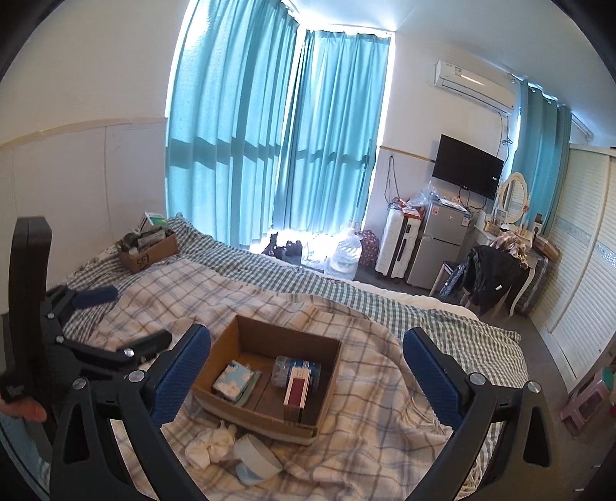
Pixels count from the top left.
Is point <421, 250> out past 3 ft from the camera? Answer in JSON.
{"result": true}

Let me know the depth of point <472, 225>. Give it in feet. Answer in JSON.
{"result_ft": 6}

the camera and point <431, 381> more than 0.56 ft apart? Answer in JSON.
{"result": false}

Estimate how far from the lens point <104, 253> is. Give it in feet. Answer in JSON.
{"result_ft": 2}

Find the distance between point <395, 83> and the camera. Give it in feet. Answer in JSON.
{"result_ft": 6}

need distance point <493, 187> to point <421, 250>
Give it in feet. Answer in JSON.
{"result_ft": 3}

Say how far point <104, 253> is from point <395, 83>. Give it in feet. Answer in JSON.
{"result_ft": 8}

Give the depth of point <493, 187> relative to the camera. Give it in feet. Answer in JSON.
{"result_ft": 6}

